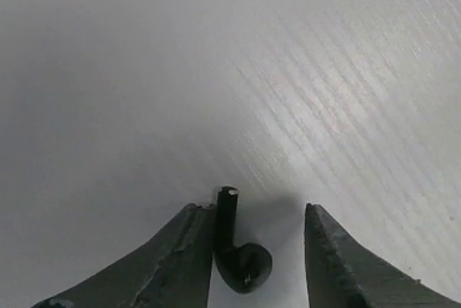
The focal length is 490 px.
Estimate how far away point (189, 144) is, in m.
0.145
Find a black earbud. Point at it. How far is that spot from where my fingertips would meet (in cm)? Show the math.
Where the fingertips would meet: at (256, 215), depth: about 14.9 cm
Black earbud: at (246, 264), depth: about 14.8 cm
Ahead = object depth - fingertip depth = 14.8 - 14.9 = -0.1 cm
Right of the fingertips: about -0.3 cm
Down from the fingertips: about 1.5 cm
Straight-line distance = sqrt(ahead^2 + right^2 + down^2) = sqrt((-0.1)^2 + (-0.3)^2 + 1.5^2) = 1.5 cm
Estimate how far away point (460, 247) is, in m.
0.163
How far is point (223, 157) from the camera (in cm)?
14.7
